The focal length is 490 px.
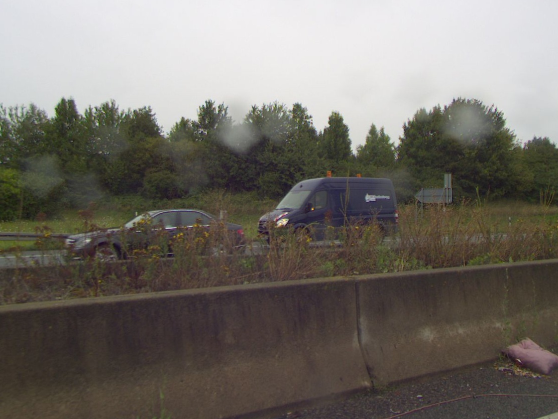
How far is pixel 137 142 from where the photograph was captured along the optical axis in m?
52.3

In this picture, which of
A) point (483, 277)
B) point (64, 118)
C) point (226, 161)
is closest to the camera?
point (483, 277)

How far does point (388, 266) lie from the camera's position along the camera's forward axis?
16.1ft

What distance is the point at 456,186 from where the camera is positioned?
5198 cm

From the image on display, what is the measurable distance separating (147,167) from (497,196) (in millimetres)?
37667

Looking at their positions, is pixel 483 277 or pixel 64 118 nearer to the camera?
pixel 483 277

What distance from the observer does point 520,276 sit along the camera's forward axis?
198 inches

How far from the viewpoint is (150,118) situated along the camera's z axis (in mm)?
61128

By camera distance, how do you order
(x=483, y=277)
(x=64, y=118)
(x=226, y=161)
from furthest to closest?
(x=64, y=118), (x=226, y=161), (x=483, y=277)

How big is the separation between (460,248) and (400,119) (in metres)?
53.4

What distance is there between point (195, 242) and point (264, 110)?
5151 cm

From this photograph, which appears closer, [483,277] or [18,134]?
[483,277]

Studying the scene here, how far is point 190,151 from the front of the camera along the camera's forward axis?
2077 inches

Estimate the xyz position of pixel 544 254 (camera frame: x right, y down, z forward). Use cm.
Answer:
(335, 54, 642)

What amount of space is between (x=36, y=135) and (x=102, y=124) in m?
9.01

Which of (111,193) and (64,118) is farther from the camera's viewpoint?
(64,118)

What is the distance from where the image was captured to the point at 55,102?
184ft

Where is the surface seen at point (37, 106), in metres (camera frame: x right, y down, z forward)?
(-28.36, -11.59, 55.62)

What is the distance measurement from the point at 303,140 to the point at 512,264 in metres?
50.1

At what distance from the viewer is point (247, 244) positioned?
181 inches

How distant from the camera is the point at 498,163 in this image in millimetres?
52725

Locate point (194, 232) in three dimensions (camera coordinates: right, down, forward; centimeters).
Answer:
(-68, 18, 393)

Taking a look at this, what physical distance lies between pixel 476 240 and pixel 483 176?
5028cm
